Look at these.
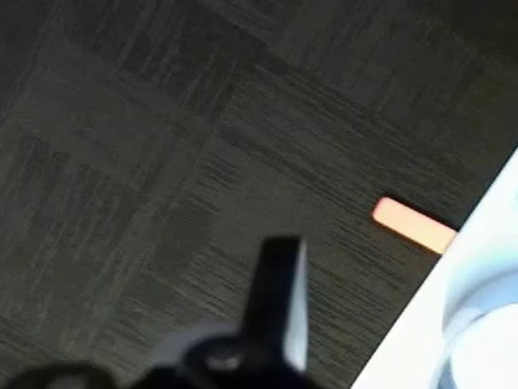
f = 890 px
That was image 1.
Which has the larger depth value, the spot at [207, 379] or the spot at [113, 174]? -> spot at [113, 174]
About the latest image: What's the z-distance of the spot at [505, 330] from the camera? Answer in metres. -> 0.68
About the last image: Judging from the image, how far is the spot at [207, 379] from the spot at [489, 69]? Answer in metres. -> 1.19
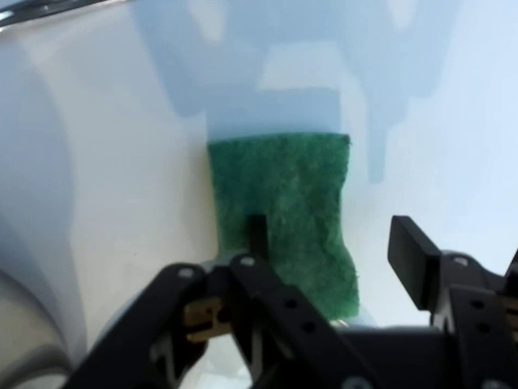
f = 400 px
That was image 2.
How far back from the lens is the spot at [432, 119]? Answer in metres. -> 0.19
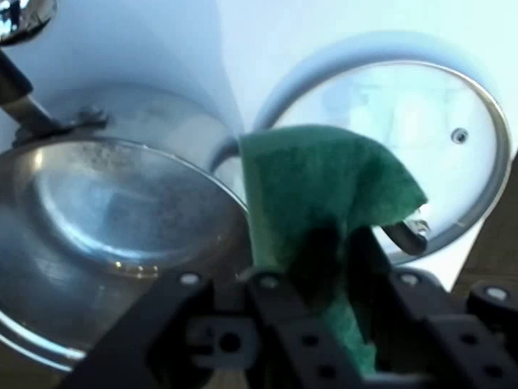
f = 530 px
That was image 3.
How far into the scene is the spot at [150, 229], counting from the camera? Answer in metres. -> 0.37
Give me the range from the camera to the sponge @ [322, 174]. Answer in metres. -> 0.15
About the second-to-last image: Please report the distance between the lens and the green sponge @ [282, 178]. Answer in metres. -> 0.19
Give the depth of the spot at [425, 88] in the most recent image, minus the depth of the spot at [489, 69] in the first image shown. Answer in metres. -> -0.90
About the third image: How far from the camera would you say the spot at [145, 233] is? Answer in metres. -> 0.37
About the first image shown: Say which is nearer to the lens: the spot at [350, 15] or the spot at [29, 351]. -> spot at [350, 15]
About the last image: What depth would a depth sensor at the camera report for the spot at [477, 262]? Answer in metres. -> 1.28
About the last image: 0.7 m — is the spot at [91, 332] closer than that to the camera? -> Yes.
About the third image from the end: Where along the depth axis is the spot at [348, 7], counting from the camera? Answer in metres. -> 1.26
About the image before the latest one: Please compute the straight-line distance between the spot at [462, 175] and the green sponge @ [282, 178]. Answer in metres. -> 0.10
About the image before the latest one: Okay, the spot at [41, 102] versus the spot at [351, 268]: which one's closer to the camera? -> spot at [41, 102]
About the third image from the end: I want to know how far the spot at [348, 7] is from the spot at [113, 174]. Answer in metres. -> 0.44
